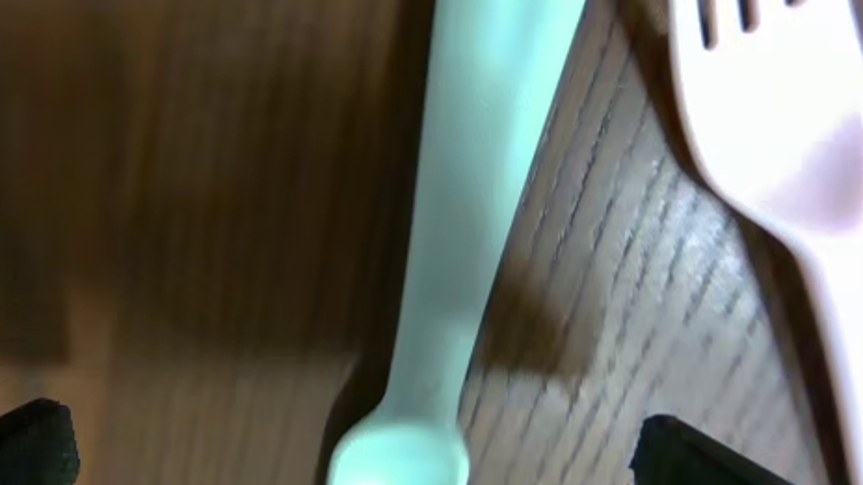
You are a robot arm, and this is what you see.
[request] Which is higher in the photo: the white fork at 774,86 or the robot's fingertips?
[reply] the white fork at 774,86
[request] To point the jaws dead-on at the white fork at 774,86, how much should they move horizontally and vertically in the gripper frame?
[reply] right: 6.4 centimetres, up: 5.4 centimetres
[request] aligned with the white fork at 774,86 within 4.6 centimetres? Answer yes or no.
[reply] no
